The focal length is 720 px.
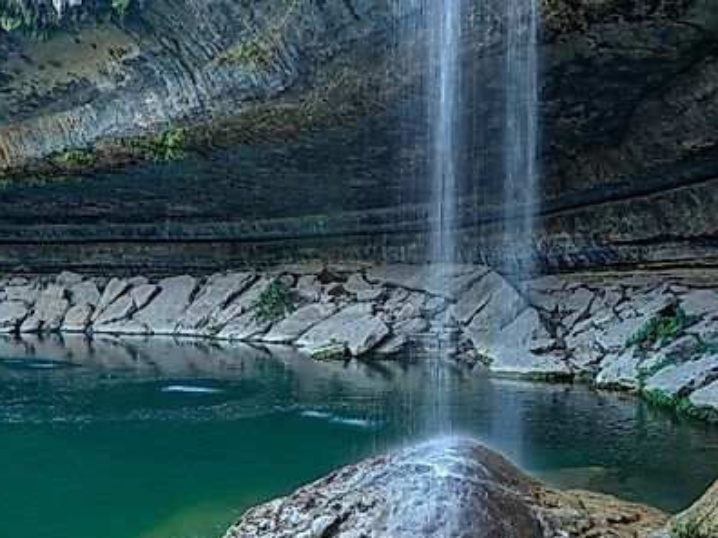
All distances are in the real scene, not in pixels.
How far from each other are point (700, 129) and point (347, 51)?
617 centimetres

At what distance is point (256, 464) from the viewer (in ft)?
28.8

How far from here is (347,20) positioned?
1214cm

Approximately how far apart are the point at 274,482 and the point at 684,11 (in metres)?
8.43

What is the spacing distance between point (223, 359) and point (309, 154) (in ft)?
18.3

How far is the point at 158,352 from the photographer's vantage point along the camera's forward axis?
766 inches

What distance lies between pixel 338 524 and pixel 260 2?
32.7 ft

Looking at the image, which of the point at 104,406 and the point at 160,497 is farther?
the point at 104,406

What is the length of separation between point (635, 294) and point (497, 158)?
422 cm

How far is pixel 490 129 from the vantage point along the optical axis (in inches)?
588

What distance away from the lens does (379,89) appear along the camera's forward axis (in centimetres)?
1371

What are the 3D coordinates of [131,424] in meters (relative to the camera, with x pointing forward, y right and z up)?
(11.03, -3.56, -2.44)

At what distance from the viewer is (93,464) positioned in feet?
29.1

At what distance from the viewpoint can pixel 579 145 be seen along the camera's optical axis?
50.2 feet

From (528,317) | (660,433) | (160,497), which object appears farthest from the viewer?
(528,317)

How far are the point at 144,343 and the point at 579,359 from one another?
13.0 metres

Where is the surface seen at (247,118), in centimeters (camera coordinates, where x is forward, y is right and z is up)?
(1553, -240, 319)

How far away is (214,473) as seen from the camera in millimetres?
8398

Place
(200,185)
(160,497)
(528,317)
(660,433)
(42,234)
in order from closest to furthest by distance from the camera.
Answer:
1. (160,497)
2. (660,433)
3. (528,317)
4. (200,185)
5. (42,234)

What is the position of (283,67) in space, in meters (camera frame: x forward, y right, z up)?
(13.64, -1.42, 3.73)

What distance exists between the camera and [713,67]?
11.5m

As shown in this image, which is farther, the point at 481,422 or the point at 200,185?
the point at 200,185
